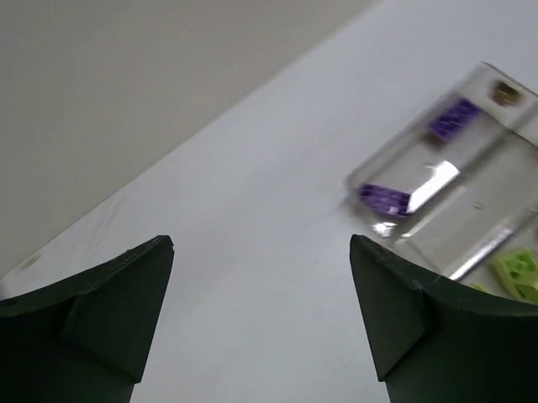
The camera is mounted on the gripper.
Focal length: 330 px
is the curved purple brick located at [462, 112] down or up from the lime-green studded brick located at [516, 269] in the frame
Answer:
Up
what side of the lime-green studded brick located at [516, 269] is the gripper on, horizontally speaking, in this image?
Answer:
Left
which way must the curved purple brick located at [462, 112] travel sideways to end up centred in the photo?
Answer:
Left
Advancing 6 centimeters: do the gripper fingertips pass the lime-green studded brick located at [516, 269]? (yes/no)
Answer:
No
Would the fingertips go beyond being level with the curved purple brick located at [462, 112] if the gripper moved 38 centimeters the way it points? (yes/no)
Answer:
Yes
